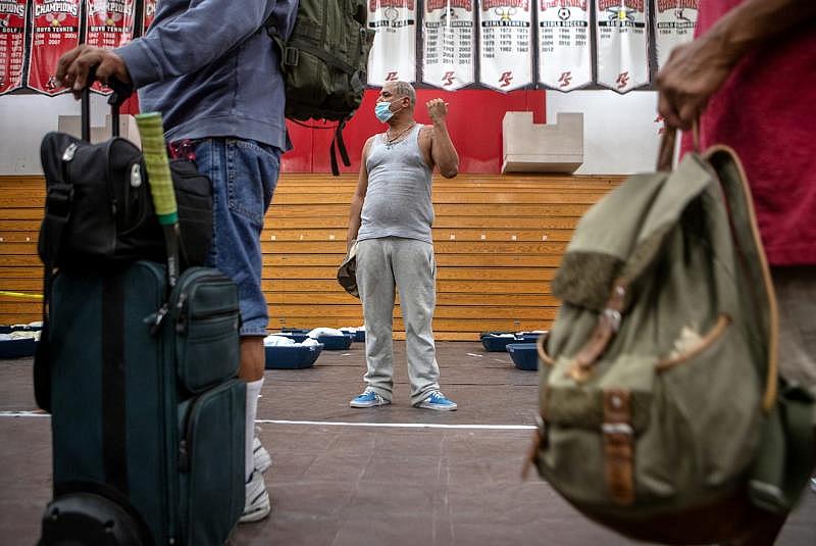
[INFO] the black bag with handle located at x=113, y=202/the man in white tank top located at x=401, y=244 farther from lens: the man in white tank top
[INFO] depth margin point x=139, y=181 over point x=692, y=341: 43 cm
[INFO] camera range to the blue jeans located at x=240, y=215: 214 cm
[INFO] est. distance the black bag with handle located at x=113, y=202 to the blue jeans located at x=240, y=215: 40 cm
